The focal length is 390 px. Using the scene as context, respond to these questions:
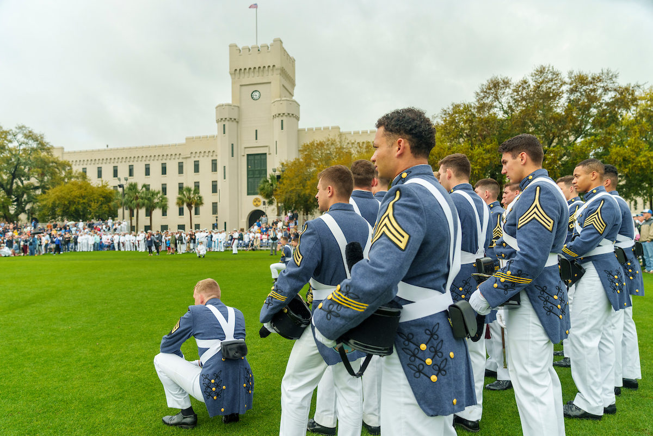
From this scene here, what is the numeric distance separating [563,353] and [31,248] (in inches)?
1422

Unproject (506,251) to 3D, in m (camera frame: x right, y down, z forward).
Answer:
(1.58, 0.29, 3.46)

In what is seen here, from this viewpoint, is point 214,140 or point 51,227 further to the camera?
point 214,140

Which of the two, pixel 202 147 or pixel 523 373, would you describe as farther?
pixel 202 147

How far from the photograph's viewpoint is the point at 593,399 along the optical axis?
3830 mm

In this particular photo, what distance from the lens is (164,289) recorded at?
11758 mm

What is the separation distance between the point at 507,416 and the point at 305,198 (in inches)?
1604

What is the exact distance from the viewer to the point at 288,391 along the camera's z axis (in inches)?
115

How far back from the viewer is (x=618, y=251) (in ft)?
14.6

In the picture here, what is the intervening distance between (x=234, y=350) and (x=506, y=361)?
3488mm

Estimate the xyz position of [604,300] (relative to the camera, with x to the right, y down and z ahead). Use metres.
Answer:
(2.78, 0.82, 3.94)

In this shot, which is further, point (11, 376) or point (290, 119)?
point (290, 119)

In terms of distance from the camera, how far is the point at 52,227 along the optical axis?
40.1 m

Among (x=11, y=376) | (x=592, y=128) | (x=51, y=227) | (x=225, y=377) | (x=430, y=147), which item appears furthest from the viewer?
(x=51, y=227)

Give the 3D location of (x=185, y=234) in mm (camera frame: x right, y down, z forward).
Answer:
(-11704, 1376, 32656)

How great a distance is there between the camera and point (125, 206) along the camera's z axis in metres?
60.8

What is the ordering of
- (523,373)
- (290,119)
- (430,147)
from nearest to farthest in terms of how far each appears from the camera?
1. (430,147)
2. (523,373)
3. (290,119)

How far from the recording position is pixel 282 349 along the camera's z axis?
20.5 feet

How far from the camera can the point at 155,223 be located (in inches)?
2554

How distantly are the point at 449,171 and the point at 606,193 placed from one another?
175 centimetres

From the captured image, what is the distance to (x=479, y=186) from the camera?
5645 mm

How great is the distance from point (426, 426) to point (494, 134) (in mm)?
28207

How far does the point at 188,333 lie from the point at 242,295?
6.82 m
